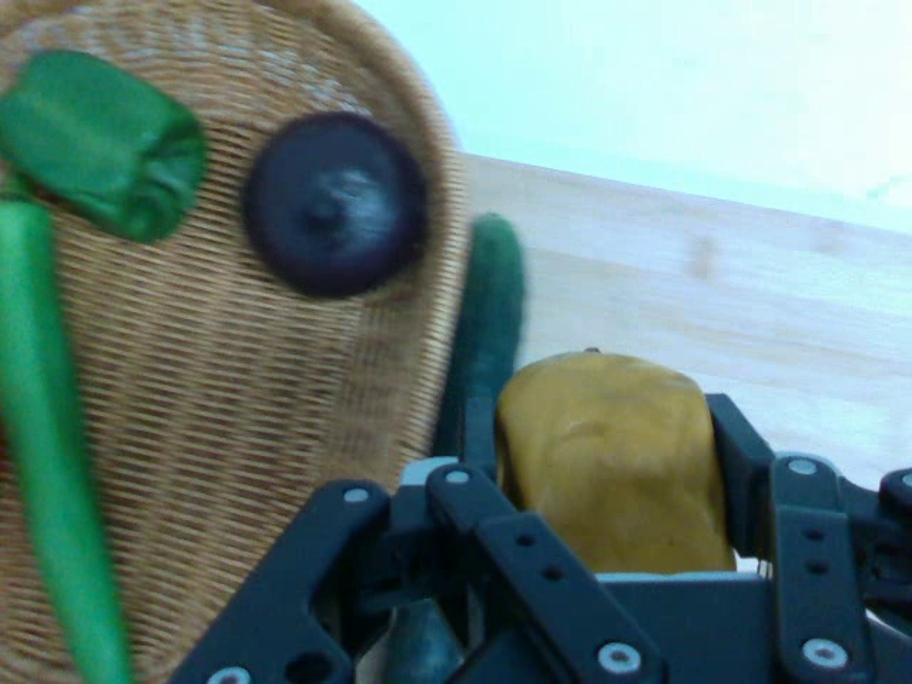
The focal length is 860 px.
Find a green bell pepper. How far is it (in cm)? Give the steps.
Position in the image: (100, 143)
Endpoints: (64, 200), (143, 82)
Size in pixels = sqrt((143 - 64)^2 + (200 - 82)^2) = 142 px
True size: about 6.1 cm
Depth = focal length * true size / size in pixels = 860 * 6.1 / 142 = 36.9 cm
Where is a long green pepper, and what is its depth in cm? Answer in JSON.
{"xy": [50, 470], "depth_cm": 37.0}
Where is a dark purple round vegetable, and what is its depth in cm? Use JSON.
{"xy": [334, 203], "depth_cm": 35.6}
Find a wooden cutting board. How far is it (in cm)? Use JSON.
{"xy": [713, 299], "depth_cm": 43.2}
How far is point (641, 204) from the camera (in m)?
0.441
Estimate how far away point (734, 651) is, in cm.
10.0
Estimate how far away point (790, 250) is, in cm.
43.9
